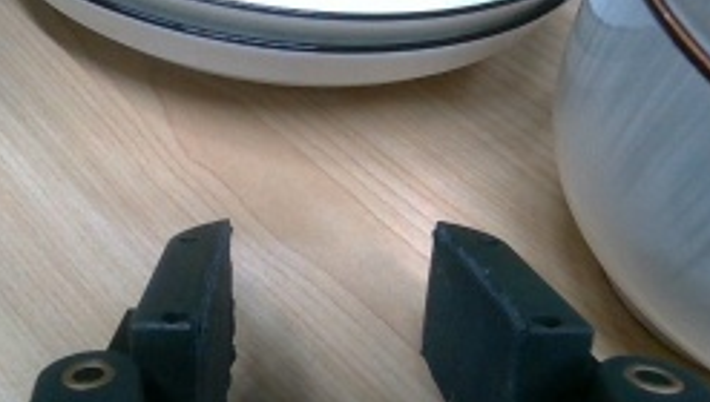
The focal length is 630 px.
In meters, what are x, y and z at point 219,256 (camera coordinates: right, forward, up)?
(-0.019, 0.086, -0.008)

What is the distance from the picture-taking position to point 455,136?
0.549 feet

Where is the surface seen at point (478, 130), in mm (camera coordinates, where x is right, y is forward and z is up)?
(31, 170, 18)

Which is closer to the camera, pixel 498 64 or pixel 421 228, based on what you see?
pixel 421 228

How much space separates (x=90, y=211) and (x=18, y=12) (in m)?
0.075

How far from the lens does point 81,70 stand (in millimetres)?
155

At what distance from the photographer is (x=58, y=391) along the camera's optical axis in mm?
60

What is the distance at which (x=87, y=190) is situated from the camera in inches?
5.20

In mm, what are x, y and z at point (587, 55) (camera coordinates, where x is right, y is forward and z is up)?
(39, 115, 25)

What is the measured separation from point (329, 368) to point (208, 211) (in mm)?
44

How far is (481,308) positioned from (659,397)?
2.2 cm

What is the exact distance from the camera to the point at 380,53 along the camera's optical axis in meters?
0.131

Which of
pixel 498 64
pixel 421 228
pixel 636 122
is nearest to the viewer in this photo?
pixel 636 122

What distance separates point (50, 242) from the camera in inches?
4.79

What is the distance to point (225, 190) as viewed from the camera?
5.52 inches

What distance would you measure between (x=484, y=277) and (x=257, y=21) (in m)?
0.068

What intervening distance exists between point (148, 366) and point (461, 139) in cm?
11.6

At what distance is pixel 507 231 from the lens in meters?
0.150

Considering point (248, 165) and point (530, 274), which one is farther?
point (248, 165)

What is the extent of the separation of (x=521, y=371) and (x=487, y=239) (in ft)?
0.084

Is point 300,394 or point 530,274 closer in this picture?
point 530,274

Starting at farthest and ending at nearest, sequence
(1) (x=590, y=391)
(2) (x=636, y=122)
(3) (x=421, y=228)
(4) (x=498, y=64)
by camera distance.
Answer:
(4) (x=498, y=64)
(3) (x=421, y=228)
(2) (x=636, y=122)
(1) (x=590, y=391)

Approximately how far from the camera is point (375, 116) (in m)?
0.166
